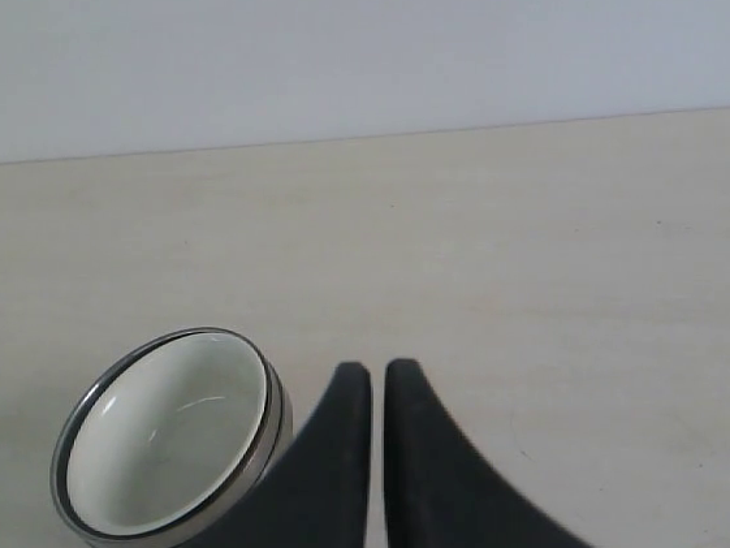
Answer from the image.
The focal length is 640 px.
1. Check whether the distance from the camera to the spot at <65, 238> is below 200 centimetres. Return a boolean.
true
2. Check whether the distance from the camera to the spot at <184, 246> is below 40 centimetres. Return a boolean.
false
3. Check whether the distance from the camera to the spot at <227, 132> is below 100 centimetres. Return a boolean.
true
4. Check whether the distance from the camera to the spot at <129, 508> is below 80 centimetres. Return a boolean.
true
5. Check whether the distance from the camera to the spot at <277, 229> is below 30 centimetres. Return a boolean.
false
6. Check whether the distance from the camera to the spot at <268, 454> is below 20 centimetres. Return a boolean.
false
